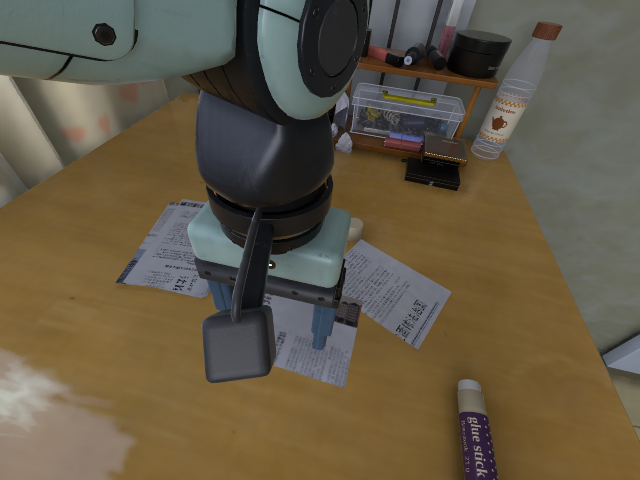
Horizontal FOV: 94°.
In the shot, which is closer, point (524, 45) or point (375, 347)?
point (375, 347)

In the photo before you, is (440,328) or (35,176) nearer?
(440,328)

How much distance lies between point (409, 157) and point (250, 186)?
531mm

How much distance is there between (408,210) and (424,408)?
306 millimetres

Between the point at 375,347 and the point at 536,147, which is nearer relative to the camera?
the point at 375,347

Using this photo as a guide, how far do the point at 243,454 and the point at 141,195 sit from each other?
1.323 feet

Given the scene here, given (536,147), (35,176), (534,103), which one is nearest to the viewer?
(35,176)

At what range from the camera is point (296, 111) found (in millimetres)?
110

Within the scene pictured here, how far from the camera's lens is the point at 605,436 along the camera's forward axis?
0.281m

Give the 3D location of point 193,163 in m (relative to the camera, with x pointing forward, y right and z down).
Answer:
(0.552, -0.234, -0.142)

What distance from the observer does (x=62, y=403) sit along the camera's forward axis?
0.266 m

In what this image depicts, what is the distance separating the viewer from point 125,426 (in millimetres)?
257

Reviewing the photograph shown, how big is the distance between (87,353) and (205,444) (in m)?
0.154

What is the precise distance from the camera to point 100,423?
10.13 inches

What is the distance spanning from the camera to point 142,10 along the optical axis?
0.064m

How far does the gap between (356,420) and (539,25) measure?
0.658m

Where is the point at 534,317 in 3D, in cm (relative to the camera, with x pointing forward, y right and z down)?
(36.9, 26.6, 9.6)

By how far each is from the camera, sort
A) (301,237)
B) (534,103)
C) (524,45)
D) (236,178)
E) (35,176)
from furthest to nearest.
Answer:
(534,103)
(524,45)
(35,176)
(301,237)
(236,178)

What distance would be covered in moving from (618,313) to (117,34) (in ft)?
4.708

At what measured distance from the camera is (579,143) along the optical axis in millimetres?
678

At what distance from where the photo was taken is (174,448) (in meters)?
0.249

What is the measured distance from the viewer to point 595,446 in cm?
27.4

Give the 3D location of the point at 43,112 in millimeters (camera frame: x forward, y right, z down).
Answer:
(504, -467, -215)
